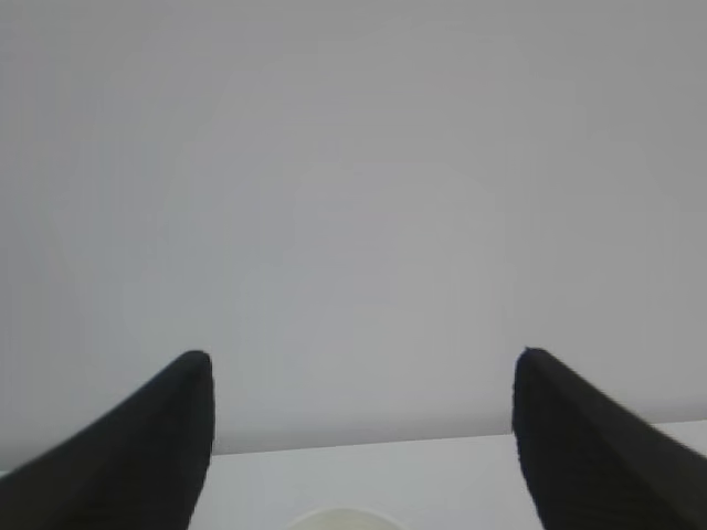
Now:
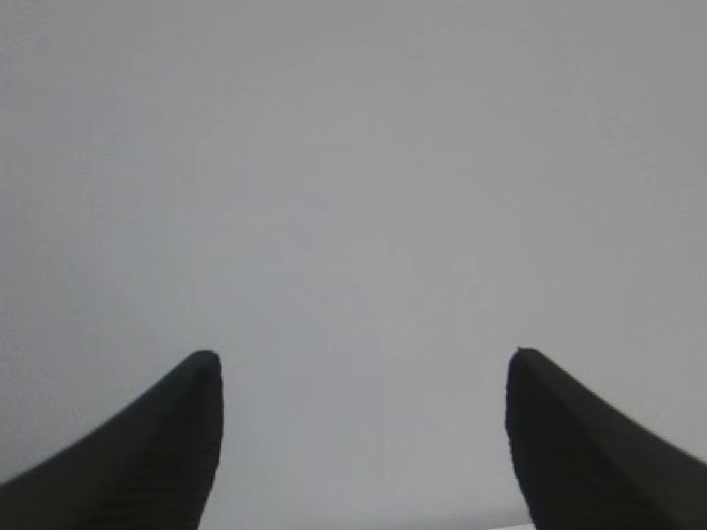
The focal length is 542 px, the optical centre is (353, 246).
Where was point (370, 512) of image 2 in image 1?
[248, 414]
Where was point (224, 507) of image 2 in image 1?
[57, 394]
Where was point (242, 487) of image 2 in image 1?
[83, 372]
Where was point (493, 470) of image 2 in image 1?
[400, 378]
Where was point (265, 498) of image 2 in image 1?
[114, 388]
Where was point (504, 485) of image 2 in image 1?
[410, 395]
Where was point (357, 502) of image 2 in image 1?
[233, 402]
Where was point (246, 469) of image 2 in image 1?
[91, 350]
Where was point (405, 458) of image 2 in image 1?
[300, 355]
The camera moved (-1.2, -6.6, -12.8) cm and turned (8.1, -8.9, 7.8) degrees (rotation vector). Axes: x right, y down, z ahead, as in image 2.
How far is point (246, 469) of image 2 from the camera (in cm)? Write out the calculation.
Same point in image 1: (91, 350)
Lens distortion: small
Corrected for the turn = (91, 350) rotated by (-8.1, 8.9, -7.8) degrees = (201, 452)
Parallax in x = 201 - 246 = -45 px
Pixels from centre = 201 - 353 = -152 px
Depth = (focal length * move right - pixels from centre * move ahead) / parallax = (542 * (-1.2) - (-152) * (-12.8)) / (-45) = (-650.4 - 1945.6) / (-45) = -2596 / (-45) = 57.7 cm
